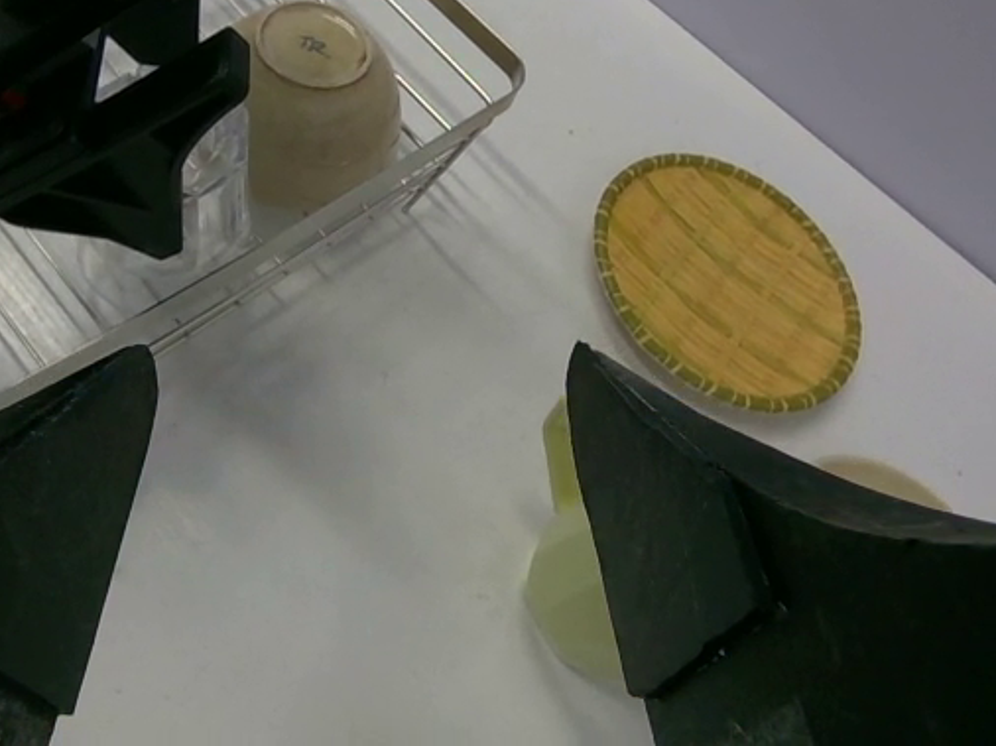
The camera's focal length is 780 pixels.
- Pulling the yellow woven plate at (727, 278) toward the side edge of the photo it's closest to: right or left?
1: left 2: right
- 2
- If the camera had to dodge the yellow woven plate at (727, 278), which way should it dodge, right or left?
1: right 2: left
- 2
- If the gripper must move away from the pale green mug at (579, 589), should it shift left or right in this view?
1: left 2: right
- 1
